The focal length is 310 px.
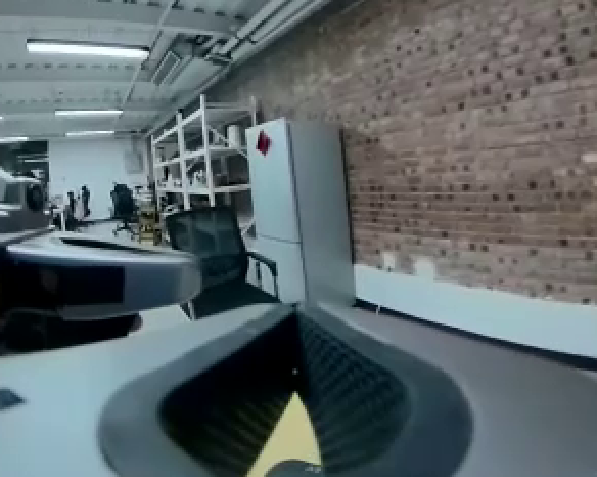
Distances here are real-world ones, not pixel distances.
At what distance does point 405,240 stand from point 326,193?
2.111 ft

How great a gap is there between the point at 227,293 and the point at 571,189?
6.383ft

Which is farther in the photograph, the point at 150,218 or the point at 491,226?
the point at 150,218

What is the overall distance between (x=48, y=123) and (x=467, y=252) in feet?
19.301

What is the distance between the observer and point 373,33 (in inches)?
70.05

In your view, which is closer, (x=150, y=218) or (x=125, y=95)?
(x=125, y=95)

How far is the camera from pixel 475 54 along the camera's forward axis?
1.331m

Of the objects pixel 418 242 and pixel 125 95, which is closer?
pixel 418 242

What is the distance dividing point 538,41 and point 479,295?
1444mm

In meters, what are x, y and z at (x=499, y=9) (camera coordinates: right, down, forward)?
(1.087, -1.126, 1.134)

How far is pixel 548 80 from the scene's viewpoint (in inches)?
43.59

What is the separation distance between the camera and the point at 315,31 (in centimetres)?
218.1

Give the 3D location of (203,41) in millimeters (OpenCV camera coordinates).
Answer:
(-1131, -2196, 2956)

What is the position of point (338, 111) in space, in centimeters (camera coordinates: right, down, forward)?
(31.7, -97.3, 223.8)

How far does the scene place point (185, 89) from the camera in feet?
13.689

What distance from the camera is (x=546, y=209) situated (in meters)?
1.321

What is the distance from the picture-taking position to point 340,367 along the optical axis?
95 millimetres

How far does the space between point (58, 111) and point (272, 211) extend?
4332 mm

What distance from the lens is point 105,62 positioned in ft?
10.588

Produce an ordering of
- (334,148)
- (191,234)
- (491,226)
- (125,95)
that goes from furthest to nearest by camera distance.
(125,95) → (334,148) → (191,234) → (491,226)

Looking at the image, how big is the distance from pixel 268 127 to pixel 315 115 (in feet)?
2.086

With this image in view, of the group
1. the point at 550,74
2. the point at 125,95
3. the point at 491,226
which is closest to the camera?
the point at 550,74

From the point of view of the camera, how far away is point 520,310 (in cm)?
156.7
